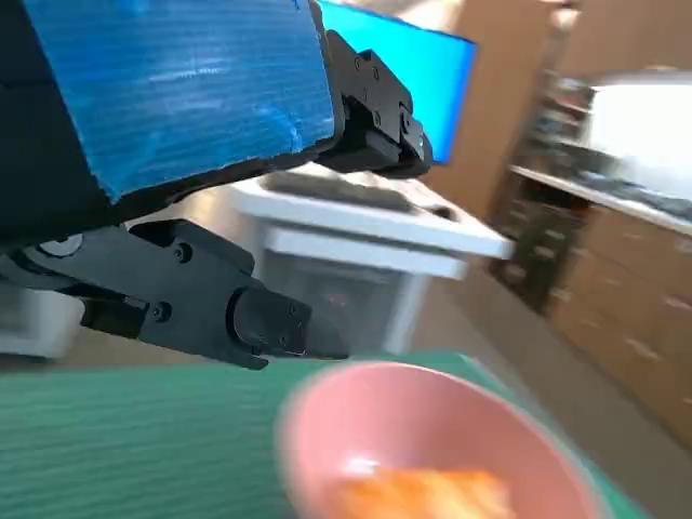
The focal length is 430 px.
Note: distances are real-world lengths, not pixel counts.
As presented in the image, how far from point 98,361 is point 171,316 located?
1.562 m

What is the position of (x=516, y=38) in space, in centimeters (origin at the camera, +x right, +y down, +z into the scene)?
(130.3, -170.1, 319.1)

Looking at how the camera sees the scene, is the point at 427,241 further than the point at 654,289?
No

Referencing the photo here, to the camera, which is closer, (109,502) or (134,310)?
(134,310)

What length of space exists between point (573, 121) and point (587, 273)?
126.5 cm

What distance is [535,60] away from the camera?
313.1cm

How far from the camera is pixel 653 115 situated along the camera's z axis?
94.75 inches

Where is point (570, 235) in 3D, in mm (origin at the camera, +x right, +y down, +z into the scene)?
(1362, -164, 2545)

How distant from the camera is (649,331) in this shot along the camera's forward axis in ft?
6.260

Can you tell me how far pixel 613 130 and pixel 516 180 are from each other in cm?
70.2

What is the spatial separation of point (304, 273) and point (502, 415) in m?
0.993

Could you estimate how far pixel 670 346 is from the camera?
5.910 ft

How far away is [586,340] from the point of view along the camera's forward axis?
222.1cm

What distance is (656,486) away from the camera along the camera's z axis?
4.690 feet

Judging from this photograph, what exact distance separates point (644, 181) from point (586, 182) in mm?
370

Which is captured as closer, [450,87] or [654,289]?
[450,87]

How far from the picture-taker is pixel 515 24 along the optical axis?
125.29 inches

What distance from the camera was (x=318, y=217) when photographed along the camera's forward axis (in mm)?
1087

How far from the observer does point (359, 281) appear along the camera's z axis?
1339 mm

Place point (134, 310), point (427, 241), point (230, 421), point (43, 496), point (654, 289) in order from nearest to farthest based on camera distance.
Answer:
point (134, 310)
point (43, 496)
point (230, 421)
point (427, 241)
point (654, 289)

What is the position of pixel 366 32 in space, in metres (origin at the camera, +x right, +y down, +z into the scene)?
(0.056, -0.606, 1.113)

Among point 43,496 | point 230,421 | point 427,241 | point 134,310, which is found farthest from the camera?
point 427,241

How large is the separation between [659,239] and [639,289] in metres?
0.248
